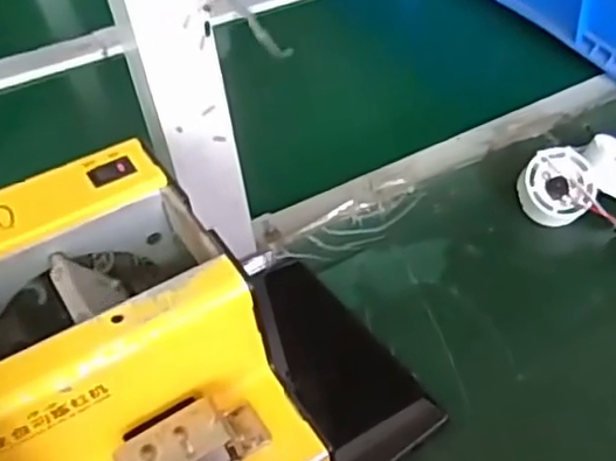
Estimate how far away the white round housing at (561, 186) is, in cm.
52.9
